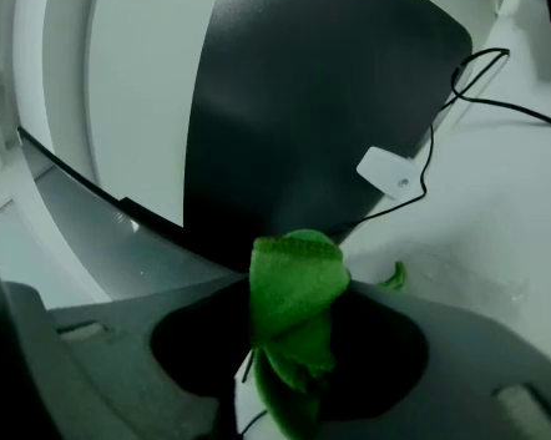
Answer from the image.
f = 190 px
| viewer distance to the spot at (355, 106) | 14 cm |
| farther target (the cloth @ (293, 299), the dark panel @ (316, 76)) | the dark panel |
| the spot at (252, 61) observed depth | 13 cm |
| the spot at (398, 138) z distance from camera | 15 cm |
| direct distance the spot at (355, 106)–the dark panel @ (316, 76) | 5 cm |
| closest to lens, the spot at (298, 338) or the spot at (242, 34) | the spot at (298, 338) |
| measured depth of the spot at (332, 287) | 8 cm |
